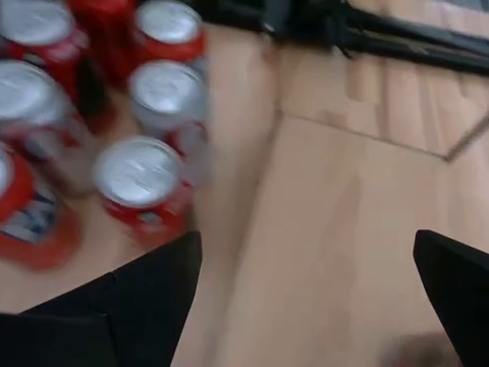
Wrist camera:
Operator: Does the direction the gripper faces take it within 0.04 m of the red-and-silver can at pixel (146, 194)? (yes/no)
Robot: no
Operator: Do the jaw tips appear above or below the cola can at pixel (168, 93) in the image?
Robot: The jaw tips appear below the cola can at pixel (168, 93) in the image.
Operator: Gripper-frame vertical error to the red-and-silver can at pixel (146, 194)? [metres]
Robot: It's 0.027 m down.
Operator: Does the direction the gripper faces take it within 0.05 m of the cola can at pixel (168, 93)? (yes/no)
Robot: no
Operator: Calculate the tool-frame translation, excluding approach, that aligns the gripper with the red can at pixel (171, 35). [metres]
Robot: It's 0.109 m left and 0.079 m up.
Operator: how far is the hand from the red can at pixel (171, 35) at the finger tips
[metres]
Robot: About 0.263 m straight-line.
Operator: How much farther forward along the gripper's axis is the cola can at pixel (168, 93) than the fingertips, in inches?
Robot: Estimated 6.9 in.
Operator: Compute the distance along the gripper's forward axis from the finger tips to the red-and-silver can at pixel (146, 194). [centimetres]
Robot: The red-and-silver can at pixel (146, 194): 10.9 cm.
